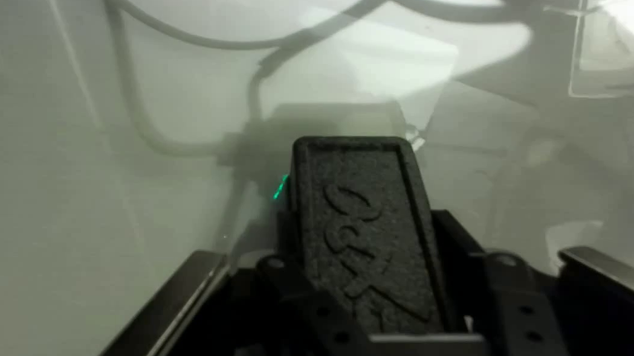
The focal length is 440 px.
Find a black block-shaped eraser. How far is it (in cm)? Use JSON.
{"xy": [365, 185], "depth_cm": 16.4}
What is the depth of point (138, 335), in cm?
9.3
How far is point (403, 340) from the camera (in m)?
0.096
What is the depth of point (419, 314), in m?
0.131
